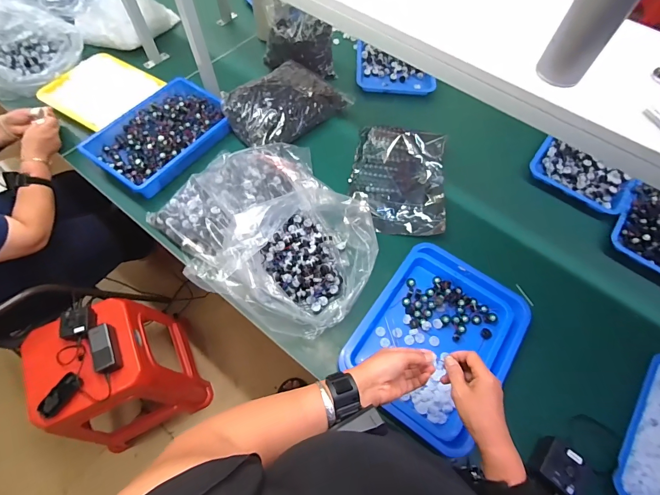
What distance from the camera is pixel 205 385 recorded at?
4.418 feet

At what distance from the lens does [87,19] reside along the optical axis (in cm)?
112.4

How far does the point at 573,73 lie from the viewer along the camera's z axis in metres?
0.49

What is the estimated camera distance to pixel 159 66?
3.859 ft

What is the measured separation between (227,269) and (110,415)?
3.644ft

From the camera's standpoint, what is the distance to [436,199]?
888 mm

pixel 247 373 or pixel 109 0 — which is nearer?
pixel 109 0

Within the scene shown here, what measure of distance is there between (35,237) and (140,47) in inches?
27.42

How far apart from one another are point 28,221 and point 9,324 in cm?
38.2

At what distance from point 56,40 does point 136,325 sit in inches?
38.97

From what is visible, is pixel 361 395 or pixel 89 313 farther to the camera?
pixel 89 313

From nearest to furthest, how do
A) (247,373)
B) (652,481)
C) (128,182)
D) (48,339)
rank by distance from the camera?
1. (652,481)
2. (128,182)
3. (48,339)
4. (247,373)

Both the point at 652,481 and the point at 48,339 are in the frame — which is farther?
the point at 48,339

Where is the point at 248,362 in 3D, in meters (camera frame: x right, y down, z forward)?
(-0.333, 0.472, 1.385)

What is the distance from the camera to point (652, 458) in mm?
636

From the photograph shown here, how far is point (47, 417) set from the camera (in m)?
0.90

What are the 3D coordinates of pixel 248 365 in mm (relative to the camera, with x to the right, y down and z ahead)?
(-332, 484, 1382)

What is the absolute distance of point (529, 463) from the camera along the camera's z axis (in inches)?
25.20

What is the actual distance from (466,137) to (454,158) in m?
0.07

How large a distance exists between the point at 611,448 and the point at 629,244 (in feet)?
1.58

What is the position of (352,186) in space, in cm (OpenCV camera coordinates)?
(6.3, -16.7, 93.1)

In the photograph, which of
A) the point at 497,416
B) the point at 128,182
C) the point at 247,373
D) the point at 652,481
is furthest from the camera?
the point at 247,373

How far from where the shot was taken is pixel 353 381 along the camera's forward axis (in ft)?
1.43
